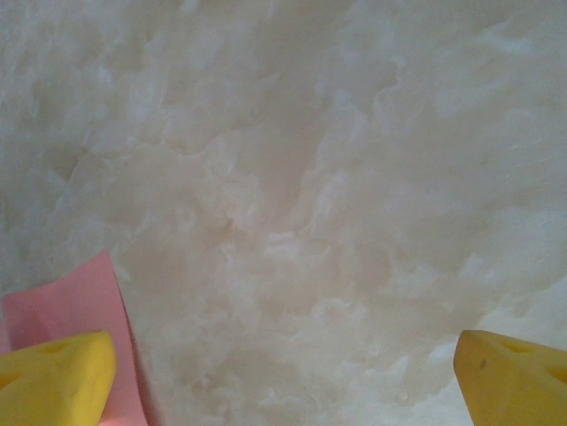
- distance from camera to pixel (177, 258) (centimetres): 20.1
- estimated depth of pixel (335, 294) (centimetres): 15.9
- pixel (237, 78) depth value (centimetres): 18.3
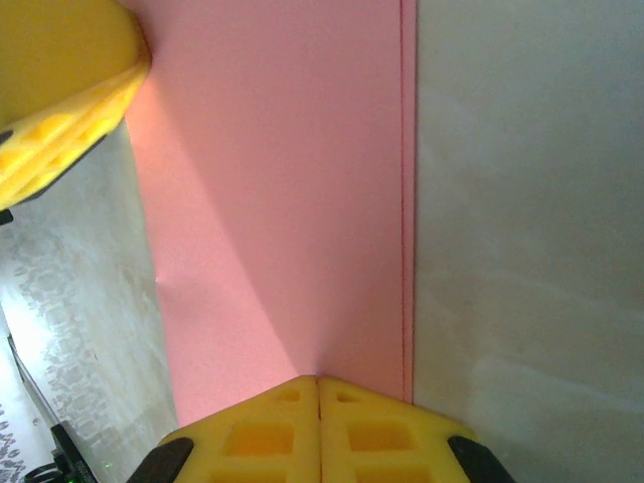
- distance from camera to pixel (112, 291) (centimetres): 17.3
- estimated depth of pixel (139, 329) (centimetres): 16.1
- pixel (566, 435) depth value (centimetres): 5.3
